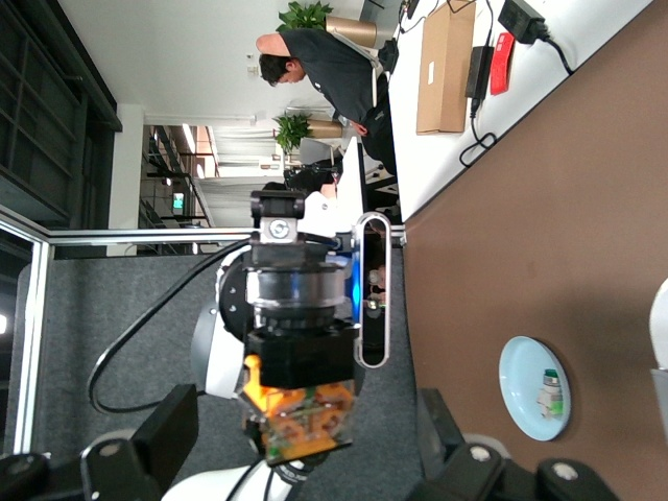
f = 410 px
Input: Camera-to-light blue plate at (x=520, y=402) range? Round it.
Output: Approximately 77 centimetres.
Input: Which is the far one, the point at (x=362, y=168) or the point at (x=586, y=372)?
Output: The point at (x=362, y=168).
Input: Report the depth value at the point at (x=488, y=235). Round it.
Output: Approximately 89 centimetres.
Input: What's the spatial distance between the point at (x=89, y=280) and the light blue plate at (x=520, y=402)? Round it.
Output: Approximately 129 centimetres.
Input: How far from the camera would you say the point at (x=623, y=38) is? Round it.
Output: Approximately 55 centimetres.
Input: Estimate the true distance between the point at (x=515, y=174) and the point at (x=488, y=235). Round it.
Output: Approximately 15 centimetres.
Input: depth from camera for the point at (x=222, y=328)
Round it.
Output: Approximately 36 centimetres.
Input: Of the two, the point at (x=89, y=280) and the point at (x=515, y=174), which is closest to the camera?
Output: The point at (x=515, y=174).
